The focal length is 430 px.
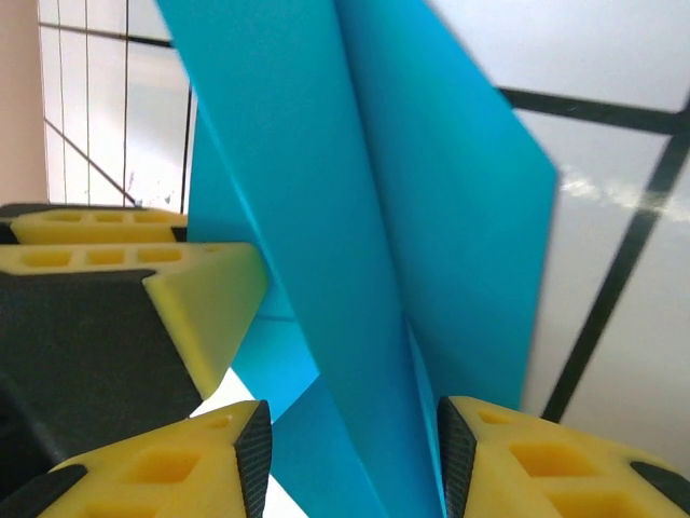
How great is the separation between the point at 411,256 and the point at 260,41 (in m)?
0.063

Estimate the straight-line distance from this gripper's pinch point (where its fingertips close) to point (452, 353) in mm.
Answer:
34

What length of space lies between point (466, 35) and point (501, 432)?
0.086 metres

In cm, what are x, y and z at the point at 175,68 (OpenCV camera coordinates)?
(-8.7, -10.1, 21.8)

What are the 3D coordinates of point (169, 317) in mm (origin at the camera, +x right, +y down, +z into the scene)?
(-38, 12, 93)

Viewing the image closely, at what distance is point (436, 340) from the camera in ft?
0.374

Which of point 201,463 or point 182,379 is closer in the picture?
point 201,463

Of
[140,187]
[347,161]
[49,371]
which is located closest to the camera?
[49,371]

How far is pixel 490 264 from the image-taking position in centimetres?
10.0

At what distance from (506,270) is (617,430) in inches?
1.51

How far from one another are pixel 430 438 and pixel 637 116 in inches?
3.62

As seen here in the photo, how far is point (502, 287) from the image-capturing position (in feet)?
0.324

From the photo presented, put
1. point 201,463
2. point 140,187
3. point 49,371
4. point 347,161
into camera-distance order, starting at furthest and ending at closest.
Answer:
point 140,187, point 347,161, point 49,371, point 201,463

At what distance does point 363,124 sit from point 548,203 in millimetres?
54

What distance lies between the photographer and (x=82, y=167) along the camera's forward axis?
387 millimetres

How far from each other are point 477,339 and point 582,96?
58 millimetres

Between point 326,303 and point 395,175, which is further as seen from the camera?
point 395,175

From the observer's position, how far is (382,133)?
11.5 cm

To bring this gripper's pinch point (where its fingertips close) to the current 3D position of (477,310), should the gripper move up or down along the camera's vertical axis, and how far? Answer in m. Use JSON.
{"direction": "up", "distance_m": 0.023}

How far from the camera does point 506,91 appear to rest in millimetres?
93

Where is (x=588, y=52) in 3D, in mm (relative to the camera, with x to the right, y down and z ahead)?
(47, -40, 81)

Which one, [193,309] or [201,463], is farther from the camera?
[193,309]

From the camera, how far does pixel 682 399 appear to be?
0.248 ft

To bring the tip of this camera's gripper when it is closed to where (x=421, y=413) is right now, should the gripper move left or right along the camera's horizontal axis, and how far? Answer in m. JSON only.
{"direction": "right", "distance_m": 0.020}

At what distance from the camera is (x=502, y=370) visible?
10.1cm

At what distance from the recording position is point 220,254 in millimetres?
108

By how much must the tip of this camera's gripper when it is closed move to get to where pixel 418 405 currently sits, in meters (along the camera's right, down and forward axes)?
(0.019, 0.005, 0.027)
